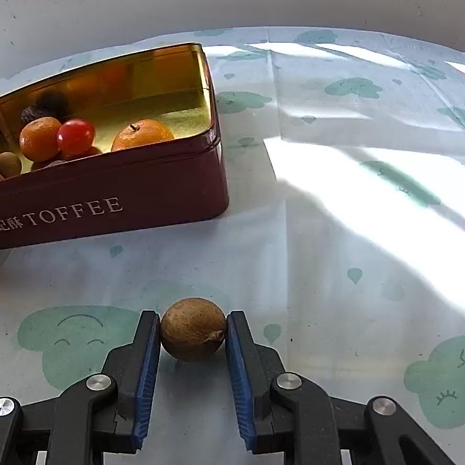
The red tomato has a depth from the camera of 227 mm.
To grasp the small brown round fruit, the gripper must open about 23 mm.
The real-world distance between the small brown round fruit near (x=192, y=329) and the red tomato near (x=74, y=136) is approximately 185 mm.
